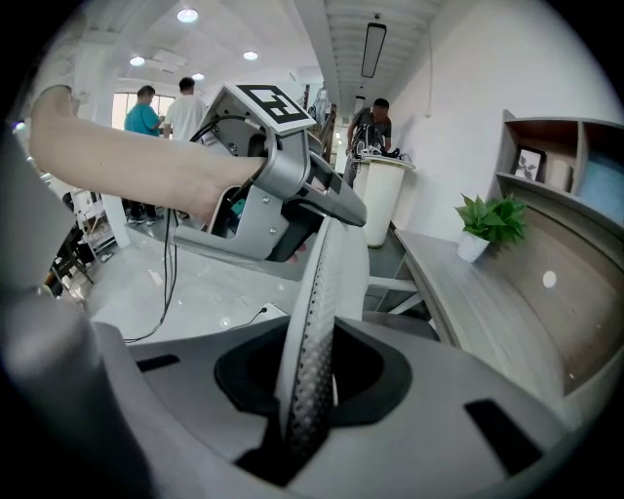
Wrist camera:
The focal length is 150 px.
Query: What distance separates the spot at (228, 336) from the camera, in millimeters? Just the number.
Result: 47
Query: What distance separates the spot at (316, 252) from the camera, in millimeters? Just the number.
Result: 99
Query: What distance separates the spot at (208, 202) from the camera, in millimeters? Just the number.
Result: 100
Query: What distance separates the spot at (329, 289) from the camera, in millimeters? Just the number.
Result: 85
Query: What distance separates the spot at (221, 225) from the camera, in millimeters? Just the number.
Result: 100
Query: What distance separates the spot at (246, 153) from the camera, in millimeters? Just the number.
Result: 115
